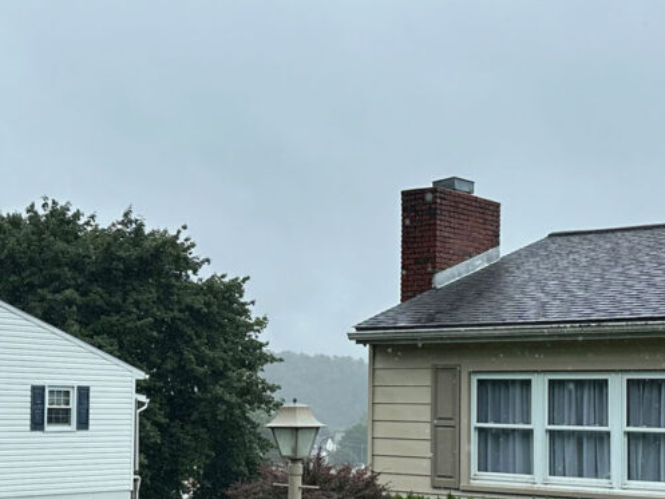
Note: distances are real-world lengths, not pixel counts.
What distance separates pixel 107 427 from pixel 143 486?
37.2ft

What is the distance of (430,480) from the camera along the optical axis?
14069mm

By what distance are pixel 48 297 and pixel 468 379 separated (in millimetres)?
28142

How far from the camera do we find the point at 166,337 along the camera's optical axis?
135 ft

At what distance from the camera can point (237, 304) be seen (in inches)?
1690

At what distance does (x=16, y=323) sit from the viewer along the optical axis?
1067 inches

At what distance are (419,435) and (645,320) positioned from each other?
340 cm

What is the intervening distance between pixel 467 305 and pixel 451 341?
849 millimetres

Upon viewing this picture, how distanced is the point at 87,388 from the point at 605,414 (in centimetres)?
1869

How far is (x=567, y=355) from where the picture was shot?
1328 centimetres

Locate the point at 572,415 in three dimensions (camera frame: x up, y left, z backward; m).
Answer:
(-2.02, -2.88, -13.26)

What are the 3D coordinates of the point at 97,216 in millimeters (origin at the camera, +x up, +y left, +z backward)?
(1365, 9564, -43559)

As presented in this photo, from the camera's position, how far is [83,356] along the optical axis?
28.8 metres

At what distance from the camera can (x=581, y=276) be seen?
15093 mm

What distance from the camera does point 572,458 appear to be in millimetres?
13182

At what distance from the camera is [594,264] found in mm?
15598

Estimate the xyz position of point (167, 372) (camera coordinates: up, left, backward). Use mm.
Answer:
(-4699, 6284, -40779)
